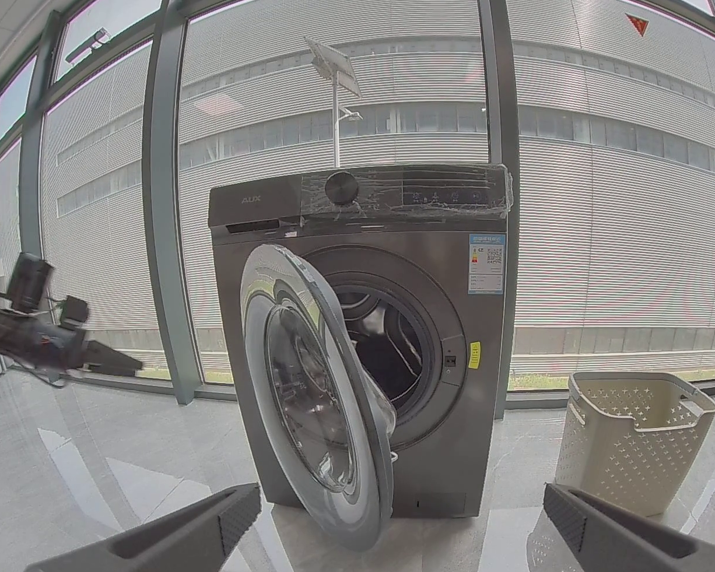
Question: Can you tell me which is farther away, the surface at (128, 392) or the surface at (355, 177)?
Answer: The surface at (128, 392)

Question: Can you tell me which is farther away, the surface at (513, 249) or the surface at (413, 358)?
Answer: The surface at (513, 249)

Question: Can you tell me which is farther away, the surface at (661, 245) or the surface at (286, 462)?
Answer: The surface at (661, 245)

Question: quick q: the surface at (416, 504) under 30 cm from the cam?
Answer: No

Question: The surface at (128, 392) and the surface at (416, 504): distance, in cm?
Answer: 177.5 cm

